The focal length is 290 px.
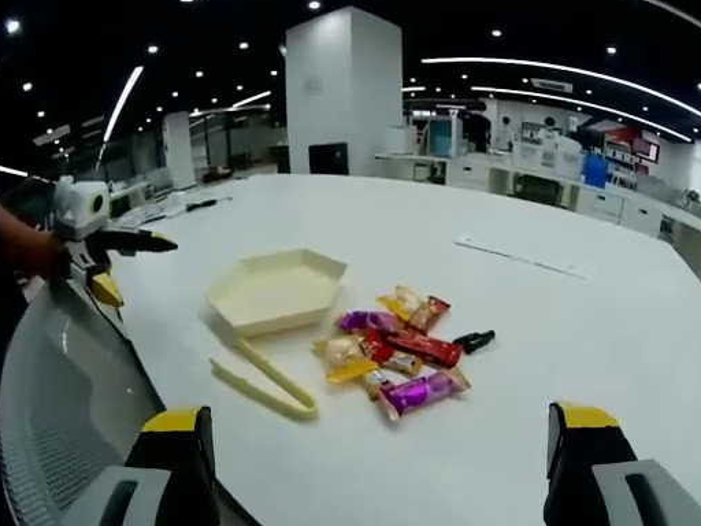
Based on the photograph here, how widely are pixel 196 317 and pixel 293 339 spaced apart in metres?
0.176

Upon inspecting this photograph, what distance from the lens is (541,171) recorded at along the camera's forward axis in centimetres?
196.0

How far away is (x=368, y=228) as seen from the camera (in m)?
0.700

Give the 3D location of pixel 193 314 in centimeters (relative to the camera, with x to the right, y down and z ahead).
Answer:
(-24.8, 7.6, 40.3)

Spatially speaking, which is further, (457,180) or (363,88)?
(363,88)

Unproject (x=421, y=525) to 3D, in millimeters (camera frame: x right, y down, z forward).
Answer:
(44, 183, 135)

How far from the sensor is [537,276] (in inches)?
17.34

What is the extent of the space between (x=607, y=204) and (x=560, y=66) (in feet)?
11.421

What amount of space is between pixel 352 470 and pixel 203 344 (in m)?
0.254

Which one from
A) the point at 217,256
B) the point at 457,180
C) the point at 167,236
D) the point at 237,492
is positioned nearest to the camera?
the point at 237,492

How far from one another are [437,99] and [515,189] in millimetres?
3806

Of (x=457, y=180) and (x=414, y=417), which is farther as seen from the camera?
(x=457, y=180)

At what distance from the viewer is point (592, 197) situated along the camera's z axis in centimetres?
164.0

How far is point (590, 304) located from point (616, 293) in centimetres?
10.0

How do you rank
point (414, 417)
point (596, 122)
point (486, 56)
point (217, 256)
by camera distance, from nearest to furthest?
point (414, 417) → point (217, 256) → point (486, 56) → point (596, 122)

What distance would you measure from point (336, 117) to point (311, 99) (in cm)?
44.1

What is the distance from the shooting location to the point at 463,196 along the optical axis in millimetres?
995

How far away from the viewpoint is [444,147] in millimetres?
2381

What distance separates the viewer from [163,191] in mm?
4916

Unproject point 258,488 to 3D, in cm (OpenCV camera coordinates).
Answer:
(-8.0, 17.5, 17.0)

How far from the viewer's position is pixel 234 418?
0.235 m

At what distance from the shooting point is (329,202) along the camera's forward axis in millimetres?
974
